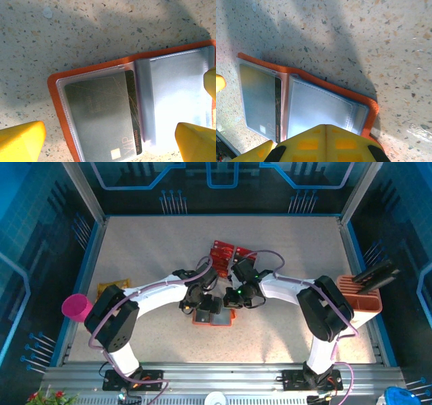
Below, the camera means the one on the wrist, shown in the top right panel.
Along the approach direction, how far must the gripper still advance to reach the dark credit card seen at column 259, row 98?
2 inches more.

left shift needed to align gripper with the dark credit card seen at column 259, row 98? Reply YES or NO.
YES

